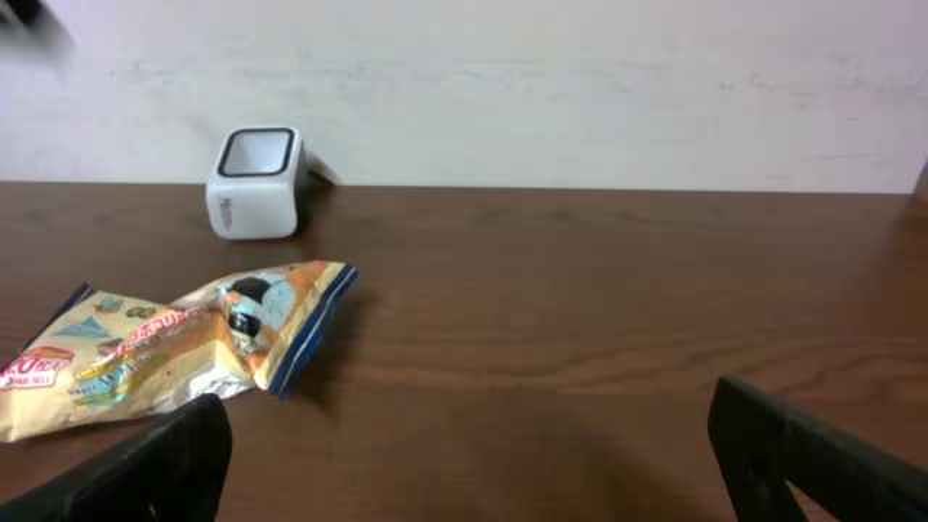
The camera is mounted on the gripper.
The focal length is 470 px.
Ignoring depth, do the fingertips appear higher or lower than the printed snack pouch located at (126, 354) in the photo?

lower

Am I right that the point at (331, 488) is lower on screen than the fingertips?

yes

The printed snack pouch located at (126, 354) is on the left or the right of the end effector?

left

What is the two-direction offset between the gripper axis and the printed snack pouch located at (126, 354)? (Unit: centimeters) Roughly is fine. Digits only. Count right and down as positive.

-21, 10

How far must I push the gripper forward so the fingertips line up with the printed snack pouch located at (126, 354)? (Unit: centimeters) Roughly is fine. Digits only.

16

